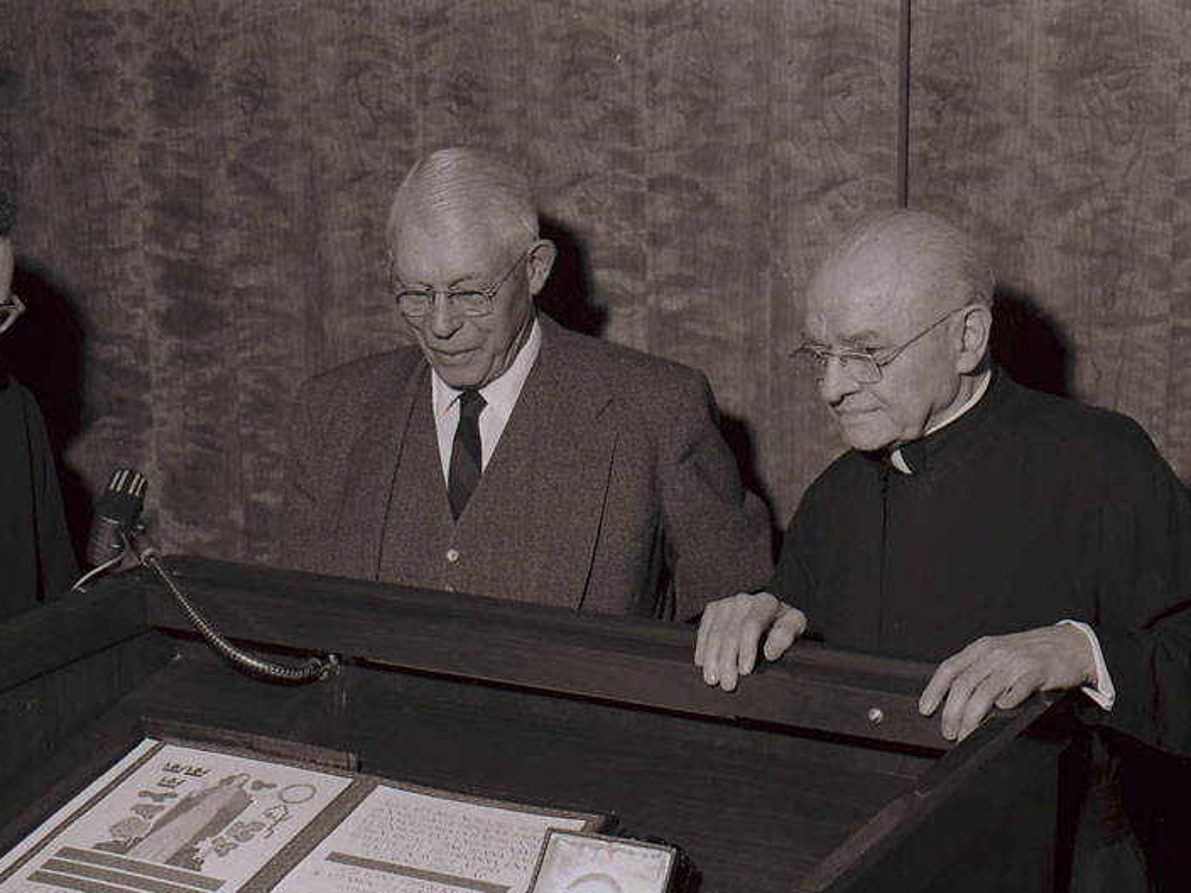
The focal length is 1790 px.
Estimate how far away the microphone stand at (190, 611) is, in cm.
262.7
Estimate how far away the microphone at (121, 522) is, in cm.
271.1
